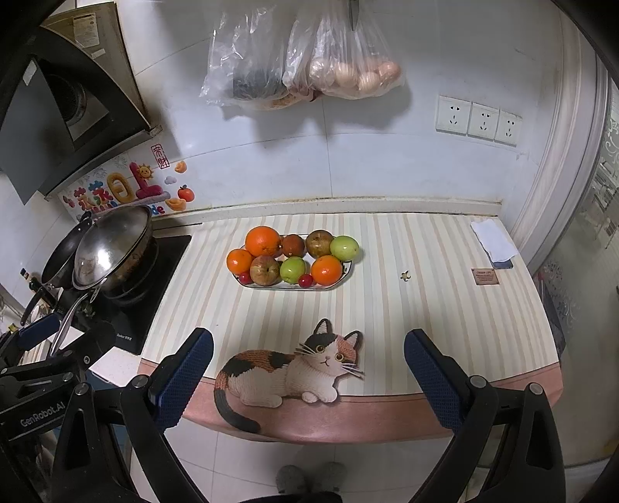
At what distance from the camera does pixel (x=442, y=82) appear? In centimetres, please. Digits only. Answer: 34.5
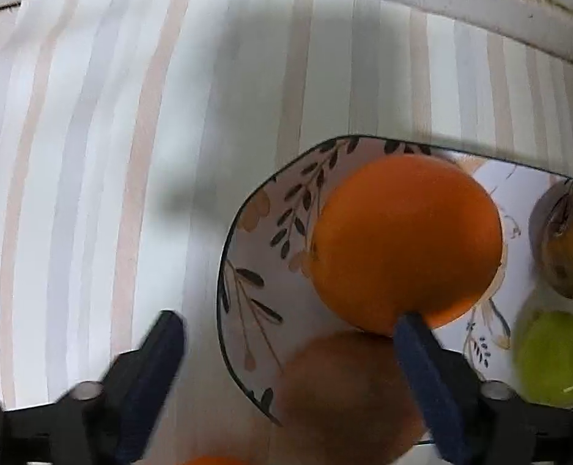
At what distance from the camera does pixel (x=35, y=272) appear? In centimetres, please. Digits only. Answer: 18.8
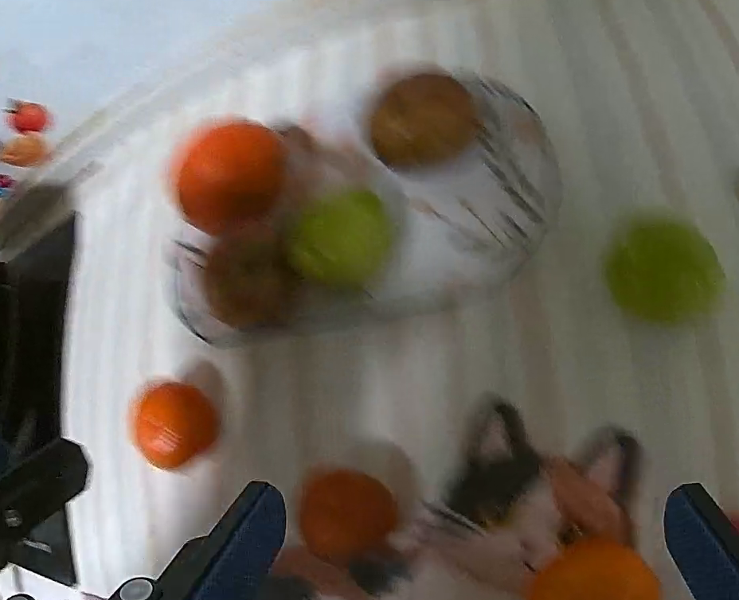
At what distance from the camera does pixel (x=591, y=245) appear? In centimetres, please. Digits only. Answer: 25.2
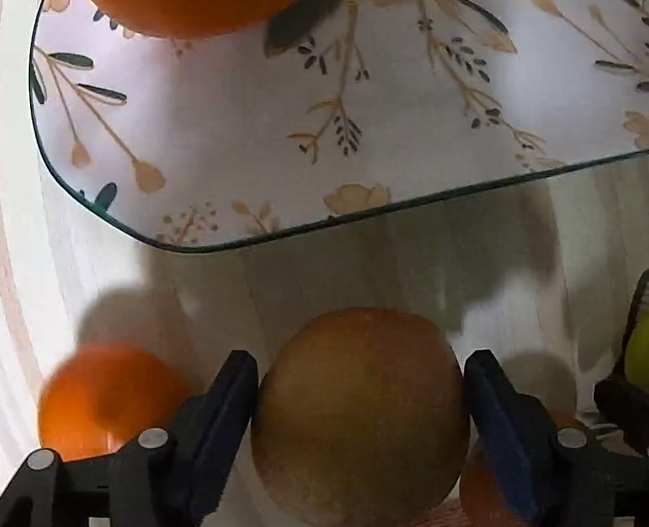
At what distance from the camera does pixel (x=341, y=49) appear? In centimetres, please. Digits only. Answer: 12.7
